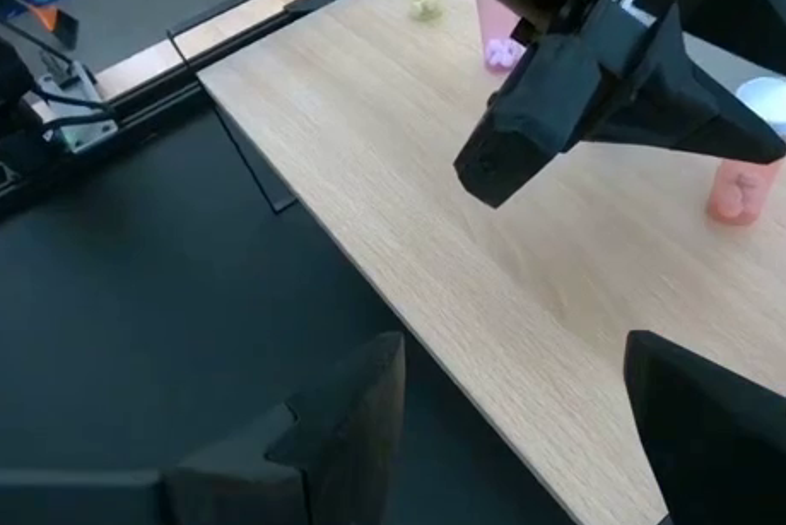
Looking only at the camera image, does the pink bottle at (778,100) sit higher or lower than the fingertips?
Higher.
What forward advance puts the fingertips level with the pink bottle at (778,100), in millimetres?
114 mm.
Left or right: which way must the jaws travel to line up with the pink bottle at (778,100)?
Right.
